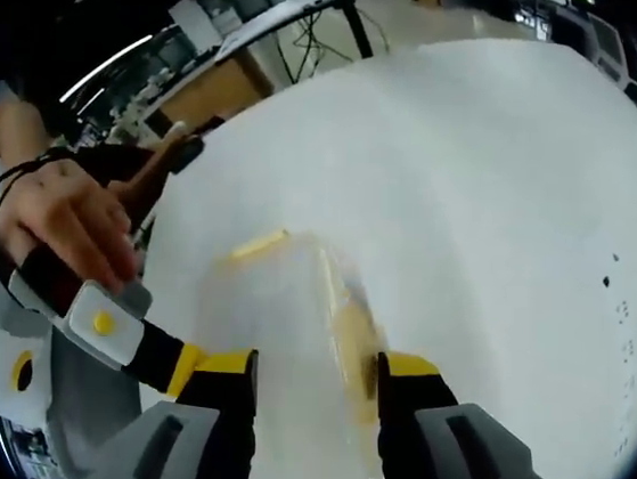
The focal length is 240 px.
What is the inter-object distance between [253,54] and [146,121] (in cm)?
108.5

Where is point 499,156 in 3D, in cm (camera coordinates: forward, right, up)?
(18.9, 18.8, 8.7)

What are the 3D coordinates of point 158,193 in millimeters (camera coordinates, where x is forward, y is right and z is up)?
(585, -463, 138)

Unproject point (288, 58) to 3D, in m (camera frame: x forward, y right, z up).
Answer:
(0.657, -0.097, 0.622)

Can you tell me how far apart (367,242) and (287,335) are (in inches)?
4.19

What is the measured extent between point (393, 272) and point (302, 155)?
0.608 feet

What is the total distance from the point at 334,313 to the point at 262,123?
33.4cm

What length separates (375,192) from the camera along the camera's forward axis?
0.742 feet

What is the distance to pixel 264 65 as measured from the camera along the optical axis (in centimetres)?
171.1

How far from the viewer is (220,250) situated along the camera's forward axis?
0.273 metres

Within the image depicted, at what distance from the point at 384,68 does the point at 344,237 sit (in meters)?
0.326

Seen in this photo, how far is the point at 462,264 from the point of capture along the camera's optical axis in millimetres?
167

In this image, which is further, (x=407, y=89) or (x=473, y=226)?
(x=407, y=89)

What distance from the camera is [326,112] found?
1.047ft

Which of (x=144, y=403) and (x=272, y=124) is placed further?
(x=272, y=124)

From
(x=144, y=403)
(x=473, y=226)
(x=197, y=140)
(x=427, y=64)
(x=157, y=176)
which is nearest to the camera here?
(x=473, y=226)

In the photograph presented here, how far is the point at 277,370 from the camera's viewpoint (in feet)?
0.605

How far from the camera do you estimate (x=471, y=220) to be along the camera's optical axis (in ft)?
0.582

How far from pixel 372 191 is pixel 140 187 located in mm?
667

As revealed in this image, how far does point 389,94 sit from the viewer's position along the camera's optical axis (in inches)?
11.44

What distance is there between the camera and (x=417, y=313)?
0.542 feet

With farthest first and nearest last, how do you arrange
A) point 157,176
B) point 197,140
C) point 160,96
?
point 160,96 → point 157,176 → point 197,140

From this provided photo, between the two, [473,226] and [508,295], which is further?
[473,226]
